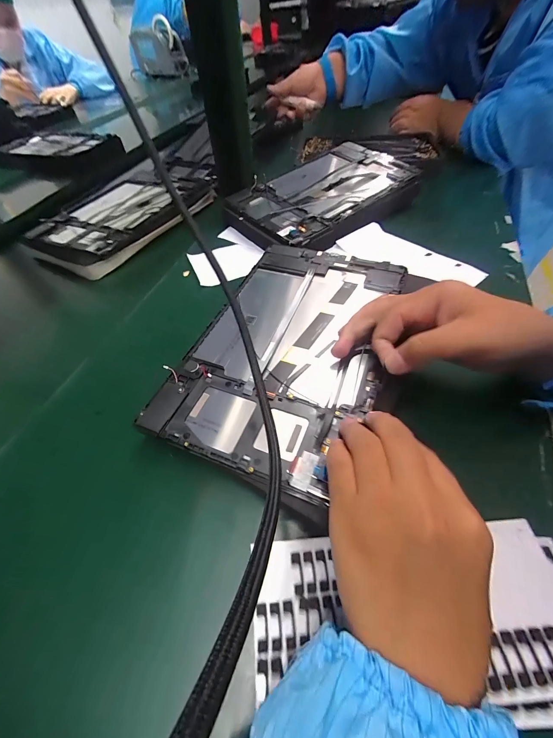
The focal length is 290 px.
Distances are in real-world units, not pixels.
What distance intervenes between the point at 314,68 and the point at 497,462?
0.685 m

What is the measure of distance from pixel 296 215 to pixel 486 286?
229mm

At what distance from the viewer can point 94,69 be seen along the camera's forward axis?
1055 mm

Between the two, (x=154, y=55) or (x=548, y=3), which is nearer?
(x=548, y=3)

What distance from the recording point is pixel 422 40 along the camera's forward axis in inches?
21.16

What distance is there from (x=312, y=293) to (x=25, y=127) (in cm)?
100.4

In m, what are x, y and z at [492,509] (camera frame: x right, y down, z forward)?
(0.133, 0.087, 0.179)

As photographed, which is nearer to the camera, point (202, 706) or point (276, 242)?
point (202, 706)

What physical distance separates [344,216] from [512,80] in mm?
356

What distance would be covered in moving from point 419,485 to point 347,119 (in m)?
0.766

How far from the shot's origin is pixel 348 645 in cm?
11.1

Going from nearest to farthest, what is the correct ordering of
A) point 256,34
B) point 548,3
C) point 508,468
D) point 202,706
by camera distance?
1. point 202,706
2. point 508,468
3. point 548,3
4. point 256,34

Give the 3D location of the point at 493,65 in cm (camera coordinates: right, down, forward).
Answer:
(34.3, -47.9, 46.2)

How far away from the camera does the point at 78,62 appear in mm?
1033

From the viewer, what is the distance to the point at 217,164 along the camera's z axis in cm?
41.2

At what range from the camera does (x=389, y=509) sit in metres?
0.123

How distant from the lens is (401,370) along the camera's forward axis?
0.609ft

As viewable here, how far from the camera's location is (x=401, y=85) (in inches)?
24.30

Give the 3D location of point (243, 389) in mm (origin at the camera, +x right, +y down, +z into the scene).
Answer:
(-24, 15, 213)

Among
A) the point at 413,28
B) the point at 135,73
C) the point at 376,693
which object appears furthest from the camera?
the point at 135,73

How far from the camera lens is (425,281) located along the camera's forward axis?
283 millimetres

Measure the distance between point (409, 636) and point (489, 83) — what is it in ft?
2.372

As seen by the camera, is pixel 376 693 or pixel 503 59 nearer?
pixel 376 693
